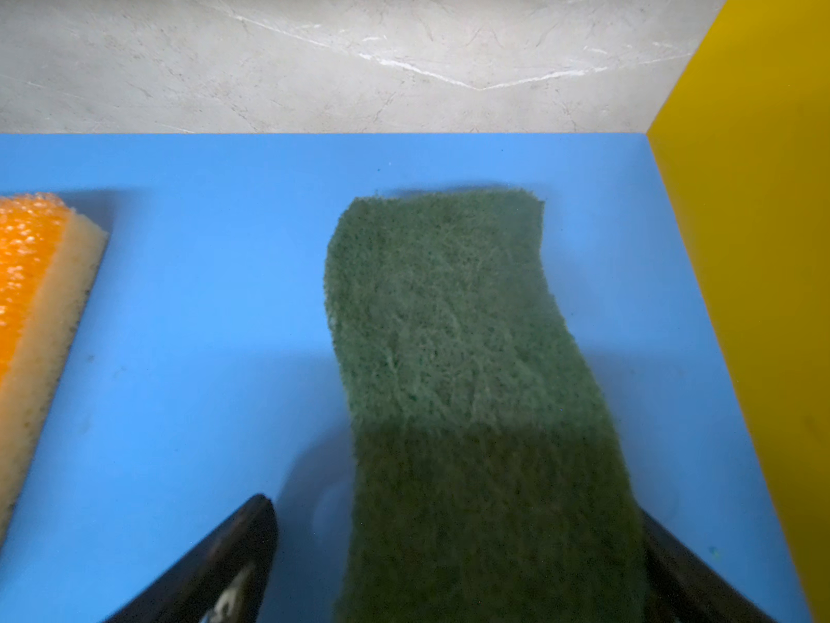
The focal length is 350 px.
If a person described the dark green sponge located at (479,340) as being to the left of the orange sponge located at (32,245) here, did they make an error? yes
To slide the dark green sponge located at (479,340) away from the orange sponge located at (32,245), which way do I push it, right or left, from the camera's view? right
